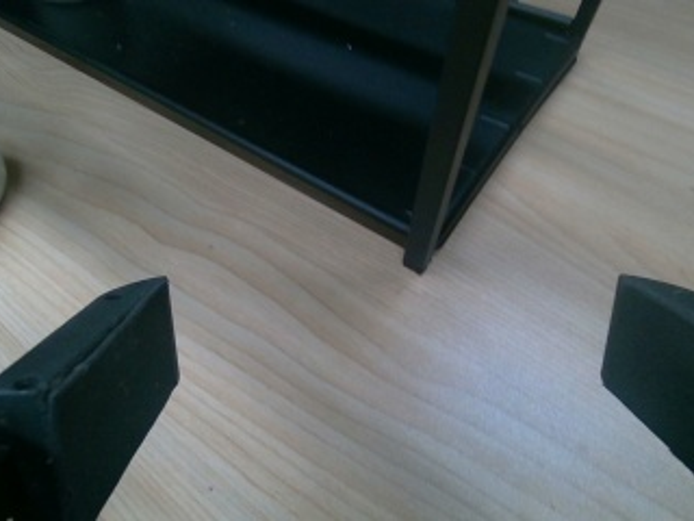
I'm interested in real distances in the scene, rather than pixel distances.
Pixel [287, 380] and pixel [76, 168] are 16.8 cm apart.
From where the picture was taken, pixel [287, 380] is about 17.8 cm away.
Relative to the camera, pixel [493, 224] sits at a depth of 21.9 cm.
